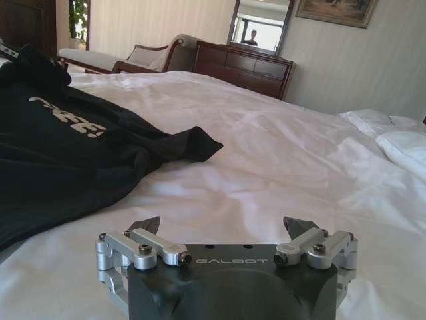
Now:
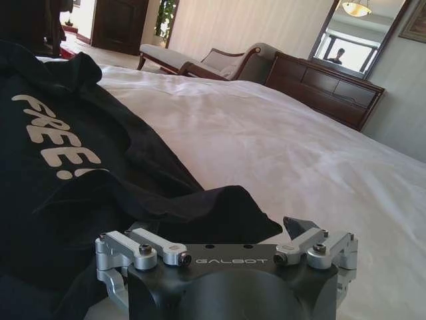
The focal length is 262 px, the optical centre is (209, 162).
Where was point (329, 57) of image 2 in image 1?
[245, 39]
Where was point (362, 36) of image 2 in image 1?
[269, 17]
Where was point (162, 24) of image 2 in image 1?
[75, 25]
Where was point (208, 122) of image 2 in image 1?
[159, 103]
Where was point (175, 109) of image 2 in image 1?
[132, 97]
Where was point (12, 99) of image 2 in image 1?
[29, 100]
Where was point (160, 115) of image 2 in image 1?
[124, 102]
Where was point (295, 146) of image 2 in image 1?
[226, 110]
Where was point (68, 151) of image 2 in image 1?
[84, 125]
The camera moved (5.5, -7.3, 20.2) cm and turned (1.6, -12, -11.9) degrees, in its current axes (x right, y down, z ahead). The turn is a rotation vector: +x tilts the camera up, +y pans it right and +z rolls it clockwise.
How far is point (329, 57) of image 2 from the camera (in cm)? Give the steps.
Same point in image 1: (245, 39)
Lens distortion: small
Without the rotation = (245, 39) rotated by (-1.6, 12, 11.9) degrees = (328, 57)
Parallax in x = 328 - 329 = -1 px, too small to triangulate
Depth by eye: about 298.9 cm
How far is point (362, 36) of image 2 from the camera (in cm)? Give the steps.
Same point in image 1: (269, 17)
Lens distortion: small
Without the rotation = (269, 17) rotated by (-1.6, 12, 11.9) degrees = (360, 37)
Parallax in x = 360 - 362 = -2 px, too small to triangulate
Depth by eye: about 277.2 cm
